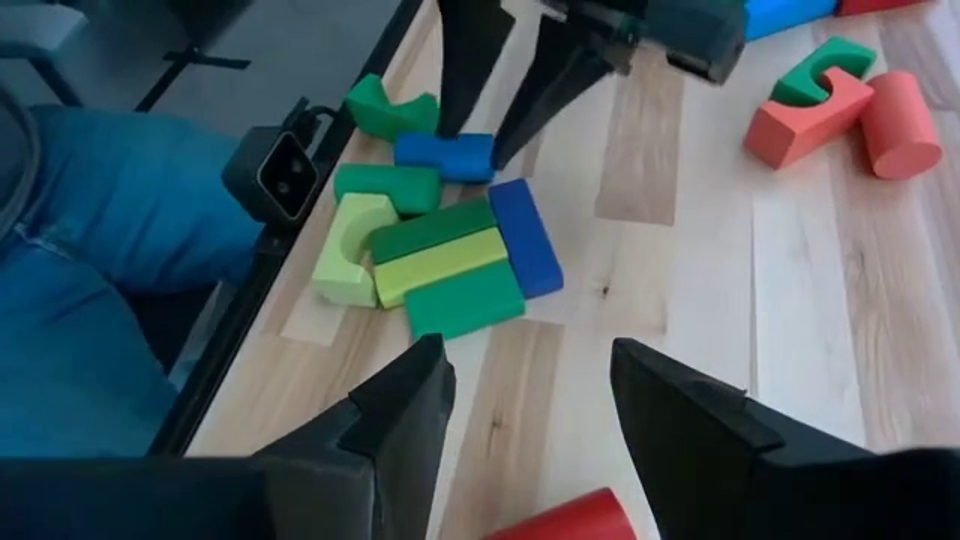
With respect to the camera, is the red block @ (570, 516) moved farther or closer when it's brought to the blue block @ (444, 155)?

farther

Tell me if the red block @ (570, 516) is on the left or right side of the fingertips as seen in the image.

right

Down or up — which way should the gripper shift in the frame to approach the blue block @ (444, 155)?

up

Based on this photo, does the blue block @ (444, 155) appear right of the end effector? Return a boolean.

false

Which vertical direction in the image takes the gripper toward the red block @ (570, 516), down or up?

down

